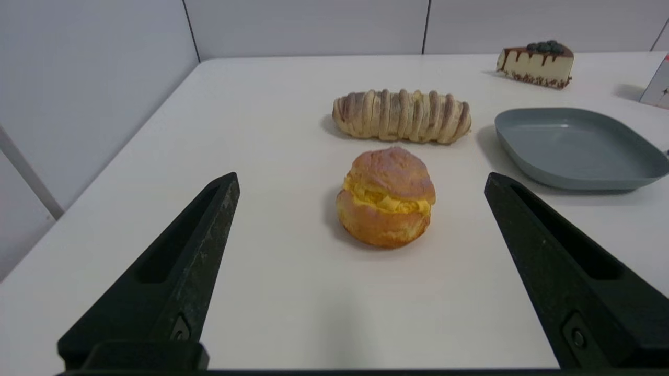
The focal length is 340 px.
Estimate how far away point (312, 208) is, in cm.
29.3
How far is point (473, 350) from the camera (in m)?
0.194
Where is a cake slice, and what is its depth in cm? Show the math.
Location: (535, 64)
Edge pixels: (531, 83), (539, 43)
Span in the image = √((539 - 531)² + (83 - 43)²) = 41 px
True span ≈ 5.5 cm
Distance = focal length · true span / span in the image = 340 · 5.5 / 41 = 45.6 cm
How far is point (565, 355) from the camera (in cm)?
8.1
